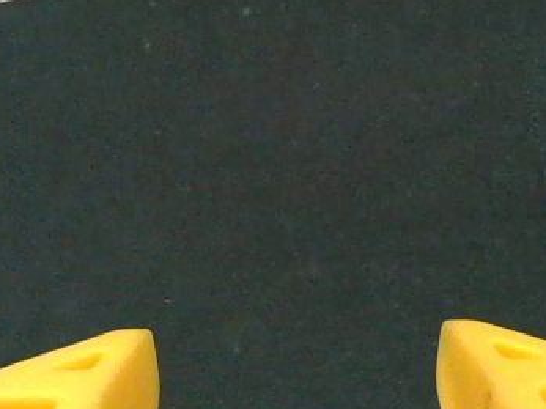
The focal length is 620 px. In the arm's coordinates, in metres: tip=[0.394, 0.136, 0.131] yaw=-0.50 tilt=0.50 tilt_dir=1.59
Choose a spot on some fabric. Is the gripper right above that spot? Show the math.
Fabric: pixel (299, 148)
Where the gripper would land: (385, 225)
Error right in the picture ≈ -0.028 m
Error up in the picture ≈ 0.026 m
Picture right, in the arm's axes = (cos(yaw), sin(yaw)) = (cos(-0.50), sin(-0.50)) = (0.878, -0.479)
Picture up, in the arm's axes = (-sin(yaw), cos(yaw)) = (0.479, 0.878)
Move = error right · picture right + error up · picture up = -0.028 · (0.878, -0.479) + 0.026 · (0.479, 0.878) = (-0.012, 0.036) m
New position = tip + move = (0.394, 0.136) + (-0.012, 0.036) = (0.382, 0.172) m
Distance to move = √((-0.012)² + 0.036²) = 0.038 m
Lined up (within 0.02 m)? 0.038 ≥ 0.02, so no
